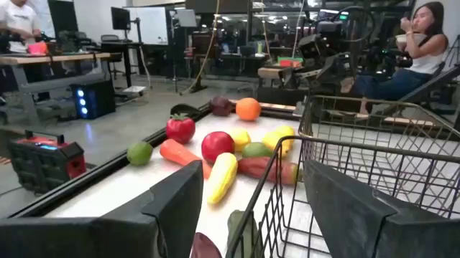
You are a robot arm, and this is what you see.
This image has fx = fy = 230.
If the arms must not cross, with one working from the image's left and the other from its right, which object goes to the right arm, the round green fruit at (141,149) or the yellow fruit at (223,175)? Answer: the yellow fruit
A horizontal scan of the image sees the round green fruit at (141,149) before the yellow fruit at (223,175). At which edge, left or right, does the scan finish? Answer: right
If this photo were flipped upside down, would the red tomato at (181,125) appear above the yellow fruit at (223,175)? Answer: no
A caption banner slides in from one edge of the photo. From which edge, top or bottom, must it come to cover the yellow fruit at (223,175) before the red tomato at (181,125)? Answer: bottom
